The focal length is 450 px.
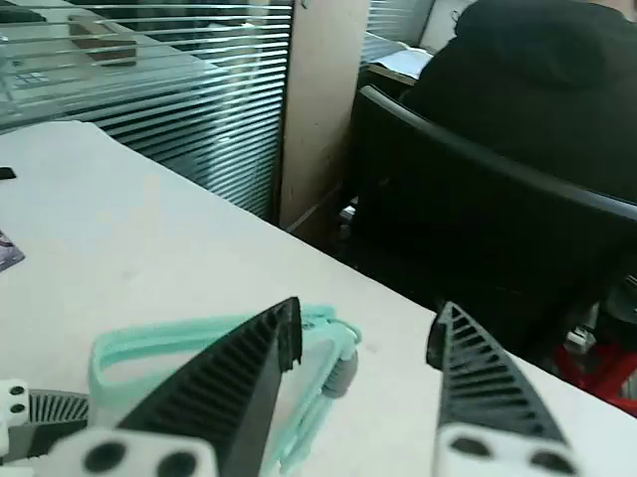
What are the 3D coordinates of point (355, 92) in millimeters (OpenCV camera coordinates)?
(101, -542, 1666)

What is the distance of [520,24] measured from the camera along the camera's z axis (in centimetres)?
67.3

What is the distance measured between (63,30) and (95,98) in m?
0.134

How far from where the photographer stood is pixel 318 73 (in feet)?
4.384

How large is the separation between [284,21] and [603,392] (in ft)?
4.411

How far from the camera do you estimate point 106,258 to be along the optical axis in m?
0.512

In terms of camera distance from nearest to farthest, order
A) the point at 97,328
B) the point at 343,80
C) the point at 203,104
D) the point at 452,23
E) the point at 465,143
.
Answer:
the point at 97,328 → the point at 465,143 → the point at 203,104 → the point at 343,80 → the point at 452,23

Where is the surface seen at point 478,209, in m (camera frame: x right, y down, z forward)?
(0.213, -0.042, 0.639)

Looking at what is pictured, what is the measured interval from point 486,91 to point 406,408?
0.508m

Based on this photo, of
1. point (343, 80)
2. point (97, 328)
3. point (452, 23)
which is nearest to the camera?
point (97, 328)

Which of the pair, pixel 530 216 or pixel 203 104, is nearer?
pixel 530 216

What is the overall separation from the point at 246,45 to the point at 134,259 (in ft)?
2.640

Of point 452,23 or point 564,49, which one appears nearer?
point 564,49

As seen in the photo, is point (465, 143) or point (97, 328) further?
point (465, 143)

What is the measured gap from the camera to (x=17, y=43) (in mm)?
696

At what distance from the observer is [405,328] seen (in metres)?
0.501

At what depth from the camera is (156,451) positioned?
0.073 meters

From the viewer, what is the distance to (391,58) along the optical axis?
1847mm

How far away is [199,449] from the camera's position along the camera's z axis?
0.240 feet

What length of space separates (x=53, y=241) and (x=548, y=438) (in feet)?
1.860

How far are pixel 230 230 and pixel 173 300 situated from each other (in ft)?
0.485

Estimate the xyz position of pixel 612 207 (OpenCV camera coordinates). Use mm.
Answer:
(349, -39, 553)

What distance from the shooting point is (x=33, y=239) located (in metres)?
0.515
